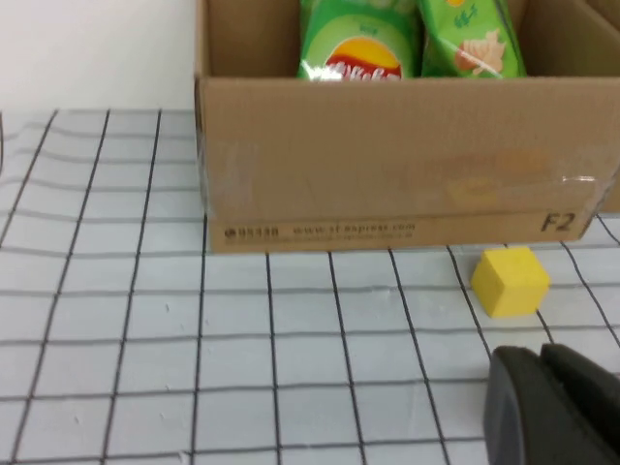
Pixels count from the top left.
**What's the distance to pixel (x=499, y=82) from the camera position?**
about 37.2 centimeters

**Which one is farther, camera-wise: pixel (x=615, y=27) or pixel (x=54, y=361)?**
pixel (x=615, y=27)

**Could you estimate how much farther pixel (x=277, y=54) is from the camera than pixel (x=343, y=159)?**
about 17.3 centimeters

